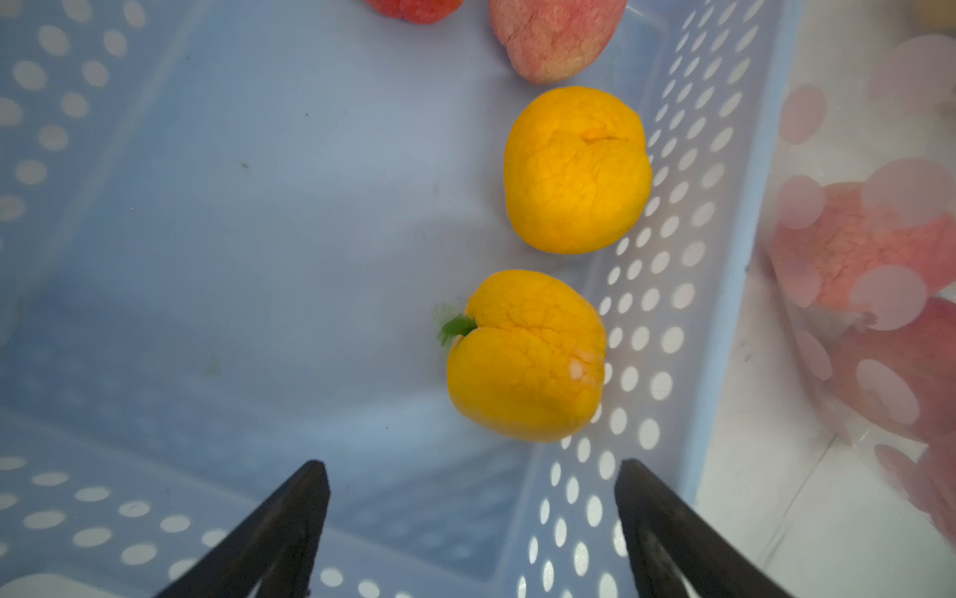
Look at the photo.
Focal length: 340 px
In the tool frame, the yellow peach near [525, 358] is offset from the fingertips by 0.017 m right, 0.020 m up and 0.026 m forward.
